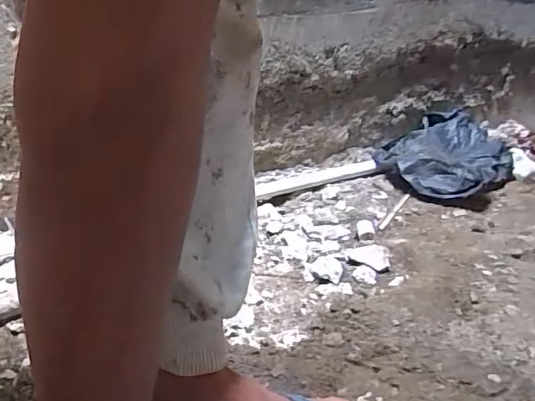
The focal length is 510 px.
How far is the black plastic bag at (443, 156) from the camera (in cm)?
104.4
